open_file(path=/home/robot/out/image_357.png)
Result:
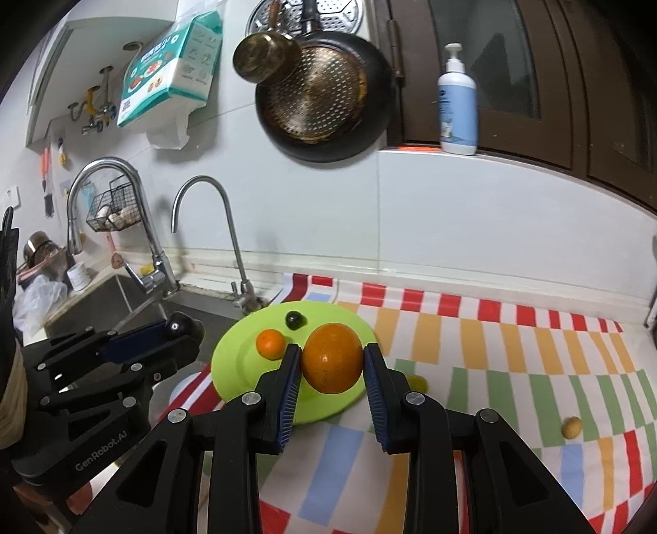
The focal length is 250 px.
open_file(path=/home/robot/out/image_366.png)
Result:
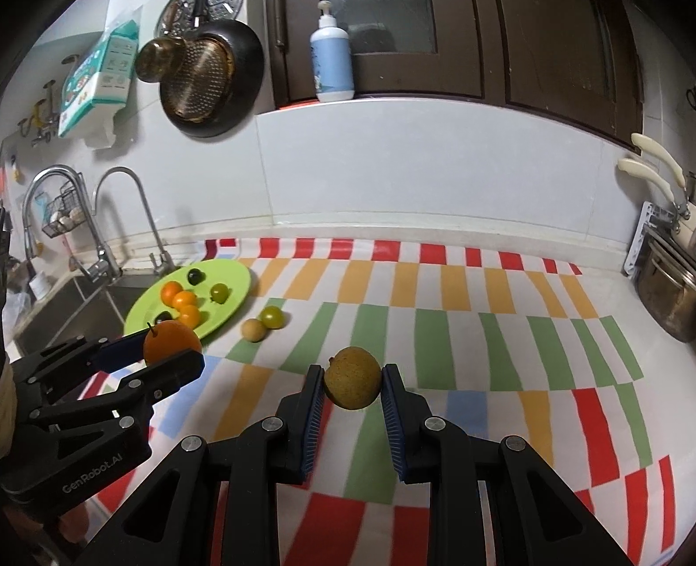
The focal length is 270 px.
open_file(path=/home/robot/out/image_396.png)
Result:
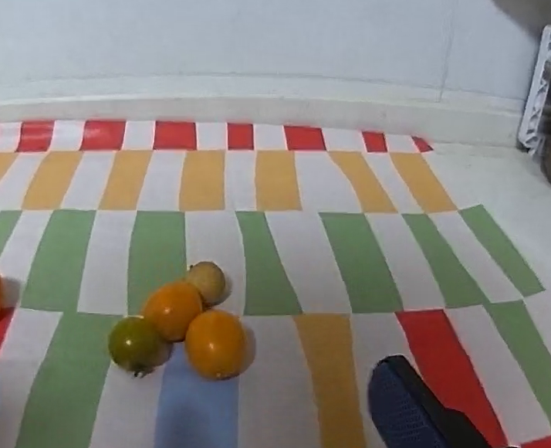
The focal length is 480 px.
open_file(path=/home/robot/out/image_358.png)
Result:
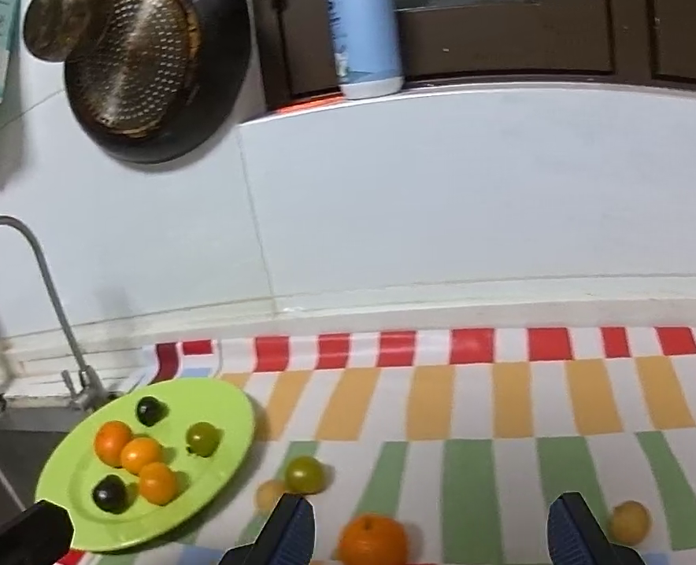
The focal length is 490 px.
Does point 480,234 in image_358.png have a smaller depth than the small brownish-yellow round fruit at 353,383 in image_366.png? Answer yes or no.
no
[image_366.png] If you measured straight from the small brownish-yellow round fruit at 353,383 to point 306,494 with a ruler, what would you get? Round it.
5 inches
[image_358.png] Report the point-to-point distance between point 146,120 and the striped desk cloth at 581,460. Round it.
19 inches
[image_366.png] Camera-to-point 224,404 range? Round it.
9 inches
